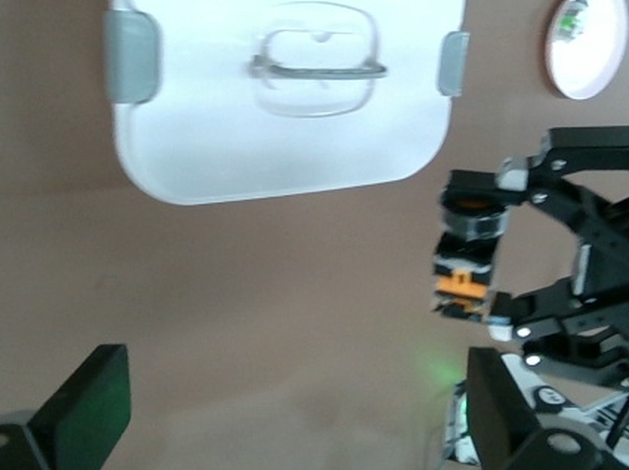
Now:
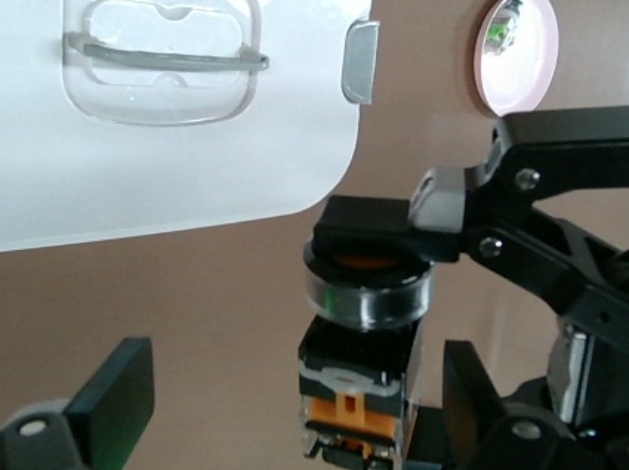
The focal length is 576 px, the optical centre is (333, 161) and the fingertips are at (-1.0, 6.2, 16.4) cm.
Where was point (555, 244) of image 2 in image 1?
[574, 198]
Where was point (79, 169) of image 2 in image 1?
[259, 148]
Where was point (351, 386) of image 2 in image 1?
[463, 268]
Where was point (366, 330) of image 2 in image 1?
[472, 239]
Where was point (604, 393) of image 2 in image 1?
[598, 278]
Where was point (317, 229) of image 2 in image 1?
[447, 190]
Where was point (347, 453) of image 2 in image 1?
[456, 308]
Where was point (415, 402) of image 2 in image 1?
[495, 284]
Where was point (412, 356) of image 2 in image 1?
[495, 254]
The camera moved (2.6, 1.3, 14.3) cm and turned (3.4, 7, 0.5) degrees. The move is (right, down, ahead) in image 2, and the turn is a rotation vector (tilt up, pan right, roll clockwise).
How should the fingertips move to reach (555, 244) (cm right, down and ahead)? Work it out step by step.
In image 1: (574, 198)
Lens distortion: small
Without the rotation = (574, 198) rotated by (-3.4, -7, -0.5) degrees = (496, 229)
Shift in x = 496 - 555 = -59 px
Pixels from centre = 496 - 333 = 163 px
Depth = (focal length × move right - pixels from centre × move ahead) / shift = (576 × 2.6 - 163 × 14.3) / (-59) = (1497.6 - 2330.9) / (-59) = -833.3 / (-59) = 14.1 cm
Right of the camera = (x - centre x) × depth / focal length = (555 - 333) × 14.1 / 576 = 5.4 cm
Down from the camera = (y - centre y) × depth / focal length = (244 - 161) × 14.1 / 576 = 2.0 cm
Offset = (right, down, depth) - fingertips = (5.4, 2.0, 14.1) - (-1.0, 6.2, 16.4) = (6.4, -4.2, -2.3) cm
Between the fingers? no
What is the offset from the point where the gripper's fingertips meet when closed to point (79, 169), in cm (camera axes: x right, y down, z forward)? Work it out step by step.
In image 1: (259, 148)
Lens distortion: small
Without the rotation = (259, 148) rotated by (-3.4, -7, -0.5) degrees = (186, 183)
Shift in x = 186 - 79 = 107 px
Pixels from centre = 186 - 333 = -147 px
Depth = (focal length × move right - pixels from centre × move ahead) / shift = (576 × 2.6 - (-147) × 14.3) / 107 = (1497.6 - (-2102.1)) / 107 = 3599.7 / 107 = 33.6 cm
Right of the camera = (x - centre x) × depth / focal length = (79 - 333) × 33.6 / 576 = -14.8 cm
Down from the camera = (y - centre y) × depth / focal length = (169 - 161) × 33.6 / 576 = 0.5 cm
Offset = (right, down, depth) - fingertips = (-14.8, 0.5, 33.6) - (-1.0, 6.2, 16.4) = (-13.8, -5.7, 17.2) cm
Between the fingers? no
